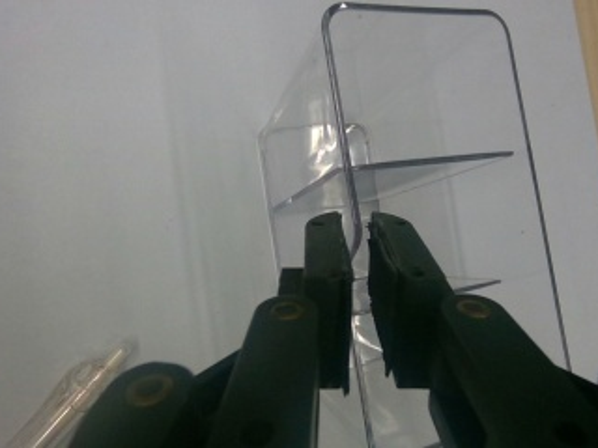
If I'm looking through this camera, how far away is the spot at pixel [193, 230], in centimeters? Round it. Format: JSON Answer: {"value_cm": 19}
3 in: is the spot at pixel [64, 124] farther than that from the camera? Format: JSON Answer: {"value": true}
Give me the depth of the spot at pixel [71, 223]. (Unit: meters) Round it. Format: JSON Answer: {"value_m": 0.18}
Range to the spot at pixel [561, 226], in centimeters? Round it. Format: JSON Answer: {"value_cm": 25}
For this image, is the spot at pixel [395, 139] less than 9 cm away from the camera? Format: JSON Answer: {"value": false}
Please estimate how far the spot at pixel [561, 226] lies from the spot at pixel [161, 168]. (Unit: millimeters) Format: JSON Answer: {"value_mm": 240}
